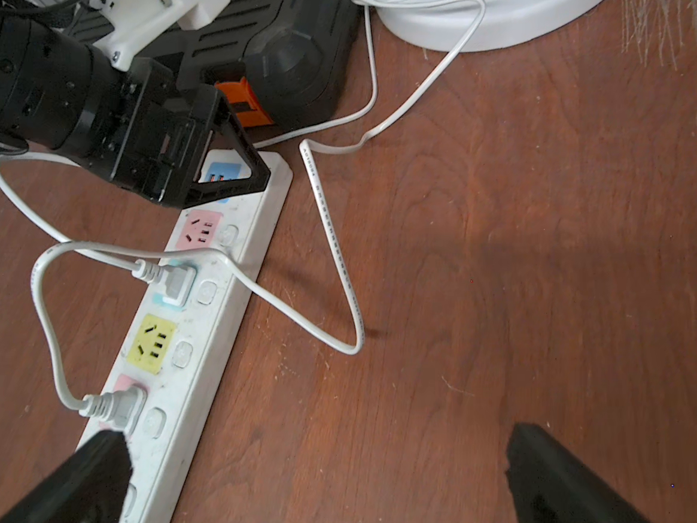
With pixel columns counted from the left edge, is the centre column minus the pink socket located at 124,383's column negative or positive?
positive
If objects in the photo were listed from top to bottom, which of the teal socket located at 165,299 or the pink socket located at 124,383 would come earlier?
the teal socket
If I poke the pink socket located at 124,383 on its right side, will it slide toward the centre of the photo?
no
